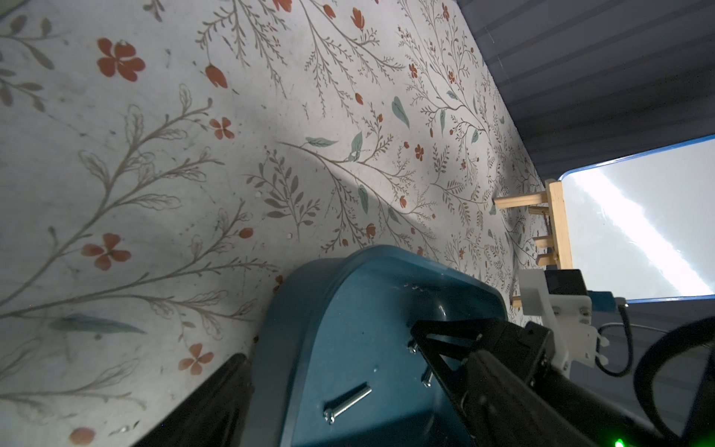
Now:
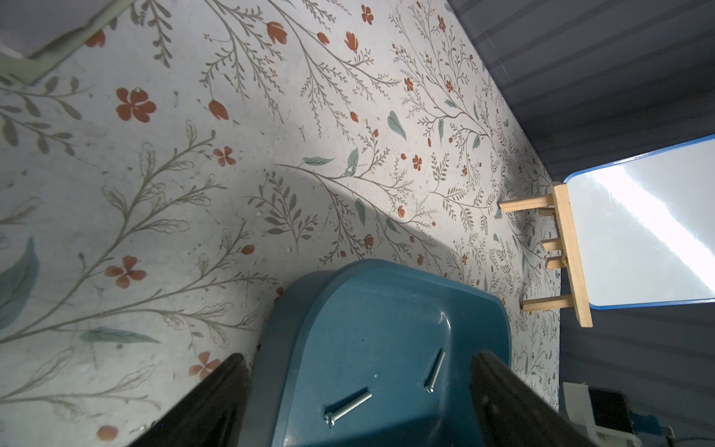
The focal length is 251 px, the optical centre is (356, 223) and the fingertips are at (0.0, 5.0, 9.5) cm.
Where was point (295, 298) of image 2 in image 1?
[299, 286]
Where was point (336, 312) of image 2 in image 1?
[337, 303]
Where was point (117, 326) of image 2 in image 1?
[95, 314]
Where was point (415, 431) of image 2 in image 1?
[410, 427]
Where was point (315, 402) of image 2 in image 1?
[314, 398]
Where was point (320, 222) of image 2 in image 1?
[322, 207]
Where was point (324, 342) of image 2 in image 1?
[325, 335]
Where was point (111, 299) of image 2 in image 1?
[88, 282]
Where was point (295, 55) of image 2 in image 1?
[300, 26]
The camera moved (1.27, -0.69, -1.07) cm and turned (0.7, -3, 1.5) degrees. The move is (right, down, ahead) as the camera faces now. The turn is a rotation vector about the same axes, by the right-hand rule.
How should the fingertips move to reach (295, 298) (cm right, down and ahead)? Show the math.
Same point in image 1: (299, 286)
Lens distortion: small
Without the rotation = (299, 286) rotated by (-0.7, 3, -1.5) degrees = (314, 290)
Disparity in x = 314 - 295 = 19 px
Pixels from centre = 314 - 356 = -42 px
Depth = (focal length * move right - pixels from centre * move ahead) / disparity = (251 * 1.27 - (-42) * (-1.07)) / 19 = (318.77 - 44.94) / 19 = 273.83 / 19 = 14.4 cm
Right of the camera ≈ -3.5 cm
Down from the camera ≈ 4.0 cm
Offset = (right, down, depth) - fingertips = (-3.5, 4.0, 14.4) - (0.0, 5.0, 9.5) = (-3.5, -1.0, 4.9) cm
Between the fingers? no
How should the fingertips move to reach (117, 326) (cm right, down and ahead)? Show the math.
Same point in image 1: (95, 314)
Lens distortion: small
Without the rotation = (95, 314) rotated by (-0.7, 3, -1.5) degrees = (122, 319)
Disparity in y = 319 - 326 = -7 px, too small to triangulate
Estimated depth ≈ 11.8 cm
Right of the camera ≈ -11.3 cm
Down from the camera ≈ 4.6 cm
Offset = (right, down, depth) - fingertips = (-11.3, 4.6, 11.8) - (0.0, 5.0, 9.5) = (-11.3, -0.4, 2.3) cm
Between the fingers? no
